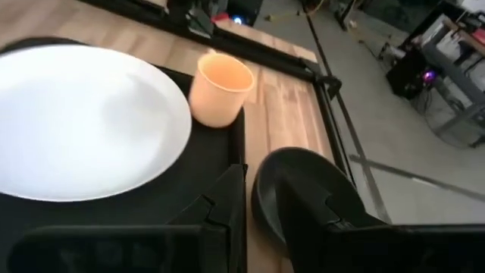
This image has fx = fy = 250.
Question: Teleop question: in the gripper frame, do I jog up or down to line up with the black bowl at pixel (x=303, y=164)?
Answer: Down

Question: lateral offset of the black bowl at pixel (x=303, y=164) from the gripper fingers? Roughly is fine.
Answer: 8 cm right

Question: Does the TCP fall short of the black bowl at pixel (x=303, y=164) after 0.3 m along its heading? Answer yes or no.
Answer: No

